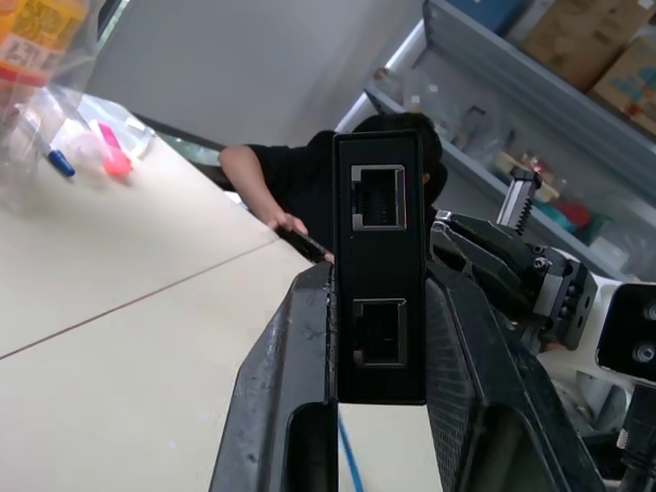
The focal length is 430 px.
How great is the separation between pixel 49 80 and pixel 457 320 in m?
0.413

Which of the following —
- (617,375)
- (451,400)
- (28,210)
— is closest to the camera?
(451,400)

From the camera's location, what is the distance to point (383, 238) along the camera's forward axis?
0.089 m

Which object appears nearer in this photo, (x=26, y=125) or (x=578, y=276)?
(x=578, y=276)

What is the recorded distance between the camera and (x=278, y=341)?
7.0cm

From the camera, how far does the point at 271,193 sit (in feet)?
3.529

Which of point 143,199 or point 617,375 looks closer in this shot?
point 617,375

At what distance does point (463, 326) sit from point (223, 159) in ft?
3.432

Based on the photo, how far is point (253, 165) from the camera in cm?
103.7

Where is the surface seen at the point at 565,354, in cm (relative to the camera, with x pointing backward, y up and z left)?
(-19.5, -5.0, -11.0)

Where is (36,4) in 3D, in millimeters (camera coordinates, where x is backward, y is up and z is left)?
(-306, 174, 210)

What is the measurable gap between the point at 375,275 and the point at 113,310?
298 millimetres

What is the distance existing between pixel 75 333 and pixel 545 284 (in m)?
0.281

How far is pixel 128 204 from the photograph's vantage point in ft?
1.588

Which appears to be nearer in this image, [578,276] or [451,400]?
[451,400]

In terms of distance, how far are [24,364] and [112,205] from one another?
0.249m

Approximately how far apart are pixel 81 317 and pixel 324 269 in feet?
0.885

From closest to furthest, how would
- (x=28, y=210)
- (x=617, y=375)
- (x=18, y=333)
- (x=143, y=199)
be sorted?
1. (x=617, y=375)
2. (x=18, y=333)
3. (x=28, y=210)
4. (x=143, y=199)

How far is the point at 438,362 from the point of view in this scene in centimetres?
7.4

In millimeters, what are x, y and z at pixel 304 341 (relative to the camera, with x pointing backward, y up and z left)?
(-69, -15, 4)

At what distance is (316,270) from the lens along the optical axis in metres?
0.091

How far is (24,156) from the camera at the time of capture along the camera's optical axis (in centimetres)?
38.4

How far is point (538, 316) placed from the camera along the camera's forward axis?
0.184 metres
